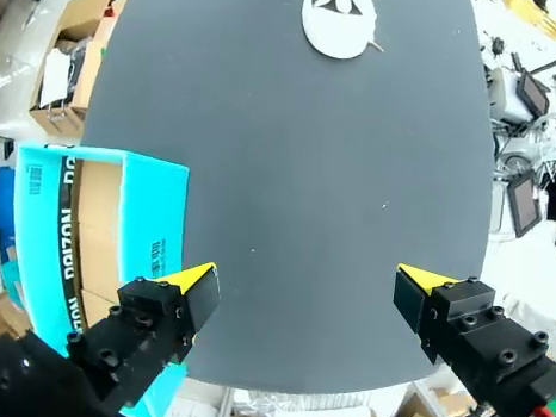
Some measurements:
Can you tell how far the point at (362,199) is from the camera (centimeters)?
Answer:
Estimated at 31.5cm.
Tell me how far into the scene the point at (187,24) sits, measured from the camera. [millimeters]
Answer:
Close to 298mm.
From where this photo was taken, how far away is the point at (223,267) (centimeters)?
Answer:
Looks like 33.0cm.
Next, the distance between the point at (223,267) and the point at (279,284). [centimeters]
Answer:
That's roughly 7.8cm.
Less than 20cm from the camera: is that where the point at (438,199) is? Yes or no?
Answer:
no
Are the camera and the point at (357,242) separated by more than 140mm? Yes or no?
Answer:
yes
